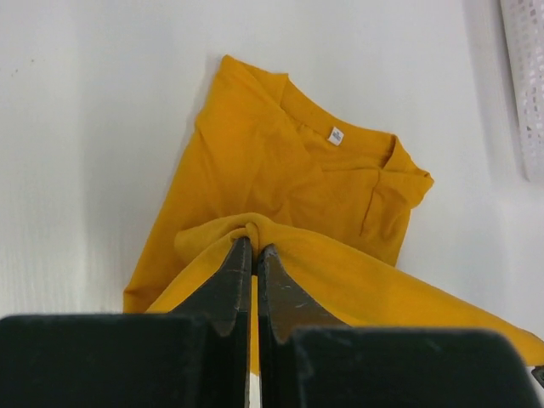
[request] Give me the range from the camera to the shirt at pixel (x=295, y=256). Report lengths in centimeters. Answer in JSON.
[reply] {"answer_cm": 16.7}
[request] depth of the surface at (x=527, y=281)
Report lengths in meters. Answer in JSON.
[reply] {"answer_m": 0.476}
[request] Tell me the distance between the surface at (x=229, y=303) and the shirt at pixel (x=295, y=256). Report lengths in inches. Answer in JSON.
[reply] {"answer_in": 3.3}
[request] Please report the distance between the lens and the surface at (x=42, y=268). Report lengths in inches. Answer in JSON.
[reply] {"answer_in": 10.6}
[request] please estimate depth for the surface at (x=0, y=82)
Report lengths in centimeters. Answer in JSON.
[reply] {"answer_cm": 26.3}
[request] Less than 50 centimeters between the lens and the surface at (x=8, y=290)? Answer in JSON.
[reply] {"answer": true}
